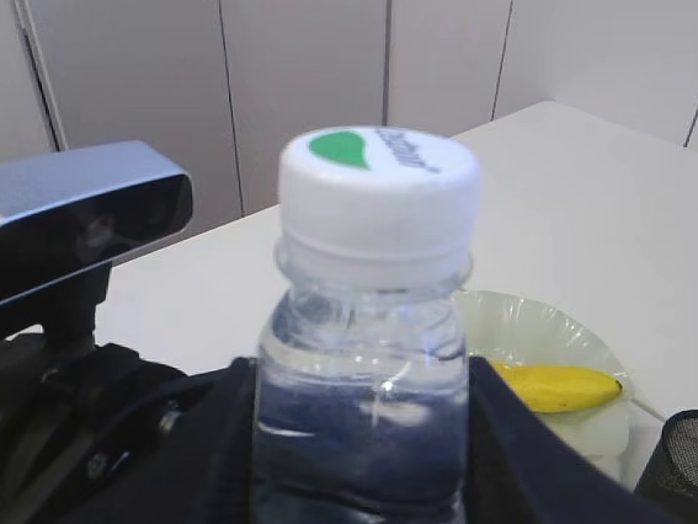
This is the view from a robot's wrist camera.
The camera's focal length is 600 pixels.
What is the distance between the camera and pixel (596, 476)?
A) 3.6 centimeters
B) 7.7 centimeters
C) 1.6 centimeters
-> B) 7.7 centimeters
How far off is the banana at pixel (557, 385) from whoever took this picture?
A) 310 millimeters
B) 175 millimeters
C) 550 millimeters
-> C) 550 millimeters
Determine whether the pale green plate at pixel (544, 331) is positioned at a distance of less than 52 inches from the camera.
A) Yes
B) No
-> A) Yes
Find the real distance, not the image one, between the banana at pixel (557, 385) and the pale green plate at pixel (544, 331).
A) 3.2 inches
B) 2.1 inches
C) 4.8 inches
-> A) 3.2 inches
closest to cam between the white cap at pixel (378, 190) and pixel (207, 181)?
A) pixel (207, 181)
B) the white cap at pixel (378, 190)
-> B) the white cap at pixel (378, 190)
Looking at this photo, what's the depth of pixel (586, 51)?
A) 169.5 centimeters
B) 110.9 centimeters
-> B) 110.9 centimeters
